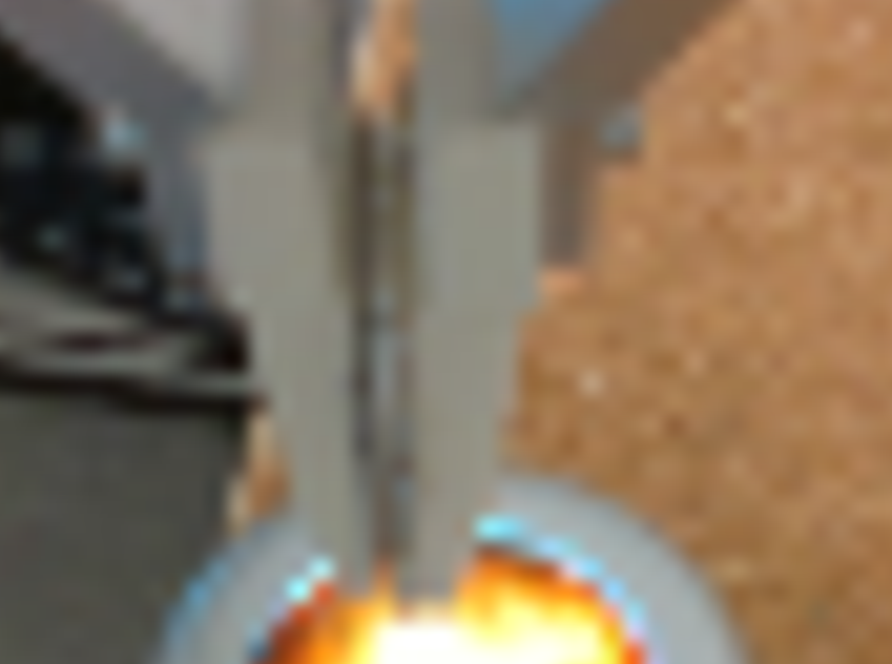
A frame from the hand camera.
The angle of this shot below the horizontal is 53°.
